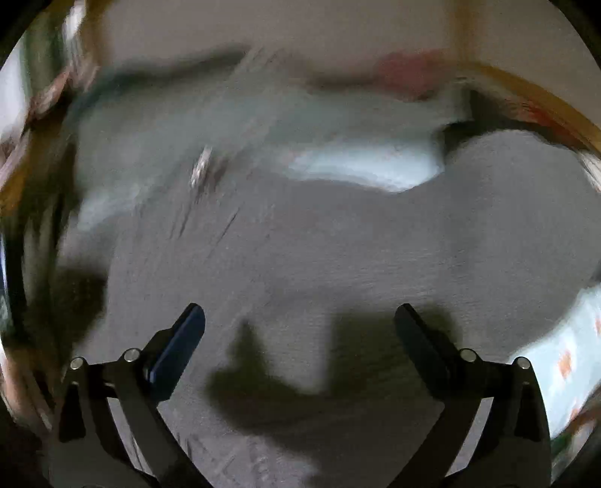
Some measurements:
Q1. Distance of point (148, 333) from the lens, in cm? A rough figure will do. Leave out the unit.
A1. 16

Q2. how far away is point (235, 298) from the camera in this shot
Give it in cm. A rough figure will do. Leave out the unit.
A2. 18

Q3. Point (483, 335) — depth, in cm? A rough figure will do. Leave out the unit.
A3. 14

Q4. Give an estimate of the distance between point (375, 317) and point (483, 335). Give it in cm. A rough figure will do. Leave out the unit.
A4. 11

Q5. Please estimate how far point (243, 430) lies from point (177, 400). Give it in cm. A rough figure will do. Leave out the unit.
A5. 6

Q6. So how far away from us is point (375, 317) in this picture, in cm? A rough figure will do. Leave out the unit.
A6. 17

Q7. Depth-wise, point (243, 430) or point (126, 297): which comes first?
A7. point (243, 430)

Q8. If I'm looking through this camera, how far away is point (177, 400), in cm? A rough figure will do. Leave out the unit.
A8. 13

